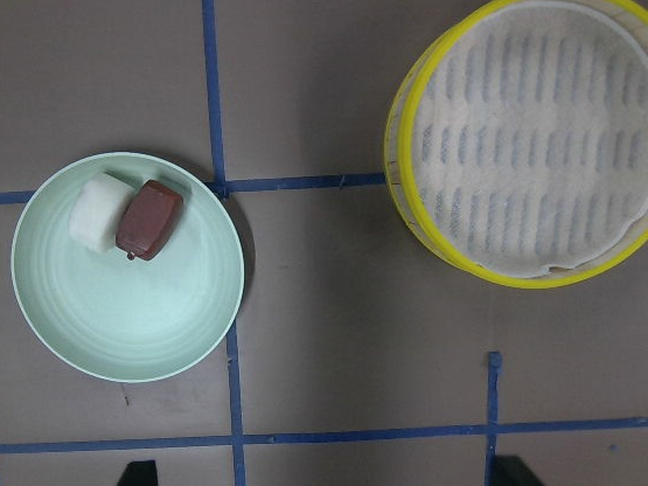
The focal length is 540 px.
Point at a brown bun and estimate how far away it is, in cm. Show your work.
Pixel: (150, 219)
Edge pixels: (128, 256), (168, 187)
Apparent size = √((168 − 128)² + (256 − 187)²) = 80 px
Actual size ≈ 6.7 cm
Depth = focal length × actual size ÷ apparent size = 540 × 6.7 ÷ 80 = 45.2 cm
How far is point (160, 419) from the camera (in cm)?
51.6
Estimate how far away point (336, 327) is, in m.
0.50
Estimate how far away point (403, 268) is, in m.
0.49
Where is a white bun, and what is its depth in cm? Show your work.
Pixel: (95, 212)
Edge pixels: (86, 247), (112, 177)
Apparent size = √((112 − 86)² + (247 − 177)²) = 75 px
Actual size ≈ 6.2 cm
Depth = focal length × actual size ÷ apparent size = 540 × 6.2 ÷ 75 = 44.6 cm
